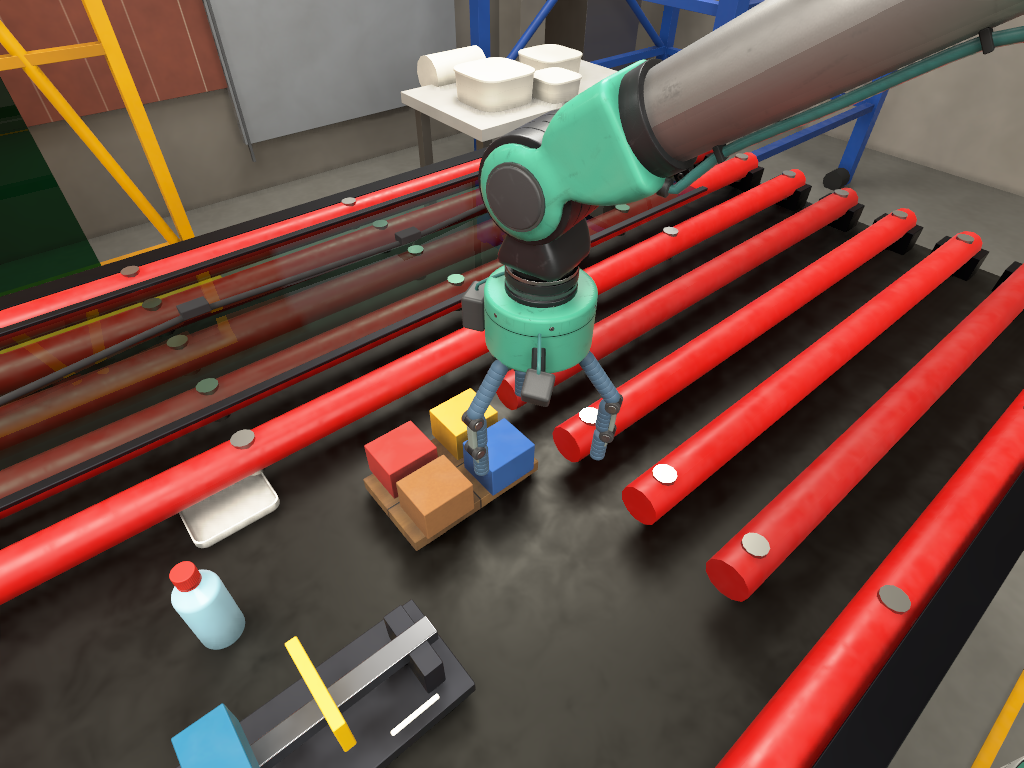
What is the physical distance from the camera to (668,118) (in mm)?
342

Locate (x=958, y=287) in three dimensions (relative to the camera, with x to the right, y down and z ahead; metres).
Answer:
(1.064, -0.230, 1.408)

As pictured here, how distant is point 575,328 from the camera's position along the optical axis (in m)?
0.496

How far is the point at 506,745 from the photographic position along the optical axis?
0.693 metres

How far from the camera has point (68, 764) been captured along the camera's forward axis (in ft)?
2.211

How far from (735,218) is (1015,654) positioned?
1412mm

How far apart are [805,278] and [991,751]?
4.105 ft

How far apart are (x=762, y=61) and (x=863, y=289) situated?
1.307 meters

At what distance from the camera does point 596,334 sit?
111.6 cm

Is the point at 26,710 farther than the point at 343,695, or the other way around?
the point at 26,710

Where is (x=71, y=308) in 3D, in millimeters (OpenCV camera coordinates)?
(-820, -141, 1099)

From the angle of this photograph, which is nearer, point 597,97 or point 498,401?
point 597,97

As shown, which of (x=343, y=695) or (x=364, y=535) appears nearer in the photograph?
(x=343, y=695)

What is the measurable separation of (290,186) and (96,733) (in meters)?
3.506

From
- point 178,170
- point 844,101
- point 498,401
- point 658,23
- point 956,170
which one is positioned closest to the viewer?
point 844,101

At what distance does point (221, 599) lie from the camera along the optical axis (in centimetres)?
72.4

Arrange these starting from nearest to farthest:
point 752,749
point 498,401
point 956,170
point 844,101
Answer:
point 844,101 → point 752,749 → point 498,401 → point 956,170

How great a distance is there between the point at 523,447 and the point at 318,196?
3166 millimetres

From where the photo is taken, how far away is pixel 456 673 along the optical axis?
0.717 m

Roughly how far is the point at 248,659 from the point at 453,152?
385.4cm

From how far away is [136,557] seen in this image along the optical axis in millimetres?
866

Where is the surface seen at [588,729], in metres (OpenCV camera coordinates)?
(0.091, 0.413, 0.706)

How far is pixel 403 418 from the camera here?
3.530ft
